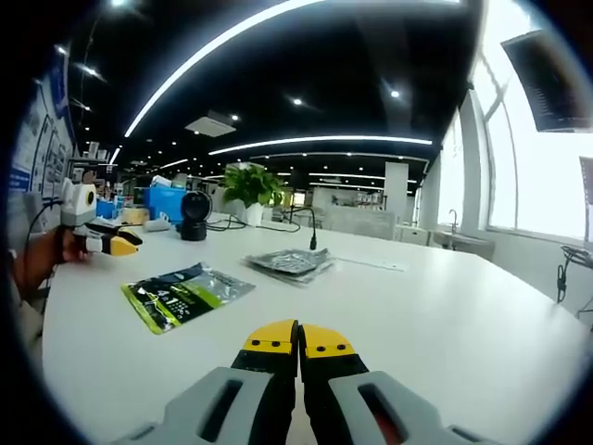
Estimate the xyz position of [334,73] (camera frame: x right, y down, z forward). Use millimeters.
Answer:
(387, -2201, 2126)

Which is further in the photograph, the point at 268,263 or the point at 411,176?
the point at 411,176

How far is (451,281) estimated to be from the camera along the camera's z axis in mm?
344

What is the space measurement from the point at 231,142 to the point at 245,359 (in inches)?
224.11

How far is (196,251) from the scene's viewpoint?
38.8 cm

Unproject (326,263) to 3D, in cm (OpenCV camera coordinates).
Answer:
(3.7, 6.6, 36.4)

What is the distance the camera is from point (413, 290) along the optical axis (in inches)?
11.70

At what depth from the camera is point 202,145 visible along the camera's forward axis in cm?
484.5

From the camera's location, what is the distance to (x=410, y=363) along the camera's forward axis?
12.3cm

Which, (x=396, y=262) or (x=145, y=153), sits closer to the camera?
(x=396, y=262)

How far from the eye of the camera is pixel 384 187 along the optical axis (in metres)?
5.042

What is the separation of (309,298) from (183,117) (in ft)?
15.996

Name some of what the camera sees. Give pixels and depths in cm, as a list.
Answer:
- potted plant [248,188]: 90.8 cm
- sheet pack [184,292]: 19.8 cm

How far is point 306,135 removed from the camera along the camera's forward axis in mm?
4177

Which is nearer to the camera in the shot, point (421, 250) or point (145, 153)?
point (421, 250)

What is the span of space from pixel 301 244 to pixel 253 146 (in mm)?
4885

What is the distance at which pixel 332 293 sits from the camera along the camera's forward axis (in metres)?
0.277

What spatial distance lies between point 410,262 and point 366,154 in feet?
15.965
